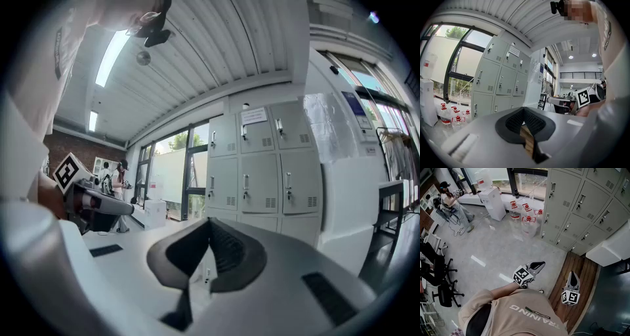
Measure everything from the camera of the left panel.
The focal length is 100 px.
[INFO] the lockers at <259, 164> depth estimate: 0.7 metres
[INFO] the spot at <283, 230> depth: 0.5 metres
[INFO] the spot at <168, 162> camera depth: 2.4 metres
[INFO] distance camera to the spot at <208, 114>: 1.8 metres
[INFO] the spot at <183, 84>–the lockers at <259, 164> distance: 1.9 metres
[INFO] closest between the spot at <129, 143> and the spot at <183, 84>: the spot at <183, 84>
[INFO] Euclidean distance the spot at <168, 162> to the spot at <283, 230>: 2.5 metres
